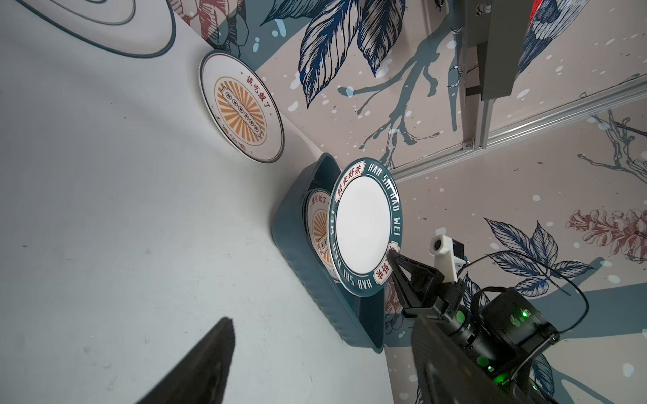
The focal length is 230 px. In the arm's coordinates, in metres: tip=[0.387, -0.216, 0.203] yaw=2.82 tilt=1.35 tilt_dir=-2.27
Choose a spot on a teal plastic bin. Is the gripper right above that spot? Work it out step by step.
Teal plastic bin: at (297, 251)
Spot straight below the gripper: (103, 358)
Error right in the picture: about 0.167 m
Error up in the picture: about 0.136 m
Picture right, in the arm's axes = (cos(yaw), sin(yaw)) = (cos(2.82), sin(2.82)) = (-0.949, 0.316)
Picture up, in the arm's axes = (-sin(yaw), cos(yaw)) = (-0.316, -0.949)
Move = error right * picture right + error up * picture up = 0.167 * (-0.949, 0.316) + 0.136 * (-0.316, -0.949) = (-0.201, -0.076) m
New position = tip + move = (0.387, -0.216) + (-0.201, -0.076) = (0.186, -0.292) m
Distance to move = sqrt((-0.201)^2 + (-0.076)^2) = 0.215 m
Lined up (within 0.02 m)? 0.215 >= 0.02, so no
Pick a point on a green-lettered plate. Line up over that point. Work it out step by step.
Green-lettered plate: at (364, 231)
Spot straight below the gripper: (103, 358)
Error right in the picture: about 0.195 m
Error up in the picture: about 0.154 m
Picture right, in the arm's axes = (cos(yaw), sin(yaw)) = (cos(2.82), sin(2.82)) = (-0.949, 0.316)
Picture up, in the arm's axes = (-sin(yaw), cos(yaw)) = (-0.316, -0.949)
Move = error right * picture right + error up * picture up = 0.195 * (-0.949, 0.316) + 0.154 * (-0.316, -0.949) = (-0.234, -0.085) m
New position = tip + move = (0.387, -0.216) + (-0.234, -0.085) = (0.153, -0.301) m
Distance to move = sqrt((-0.234)^2 + (-0.085)^2) = 0.249 m
Already lined up (within 0.02 m)? 0.249 >= 0.02, so no
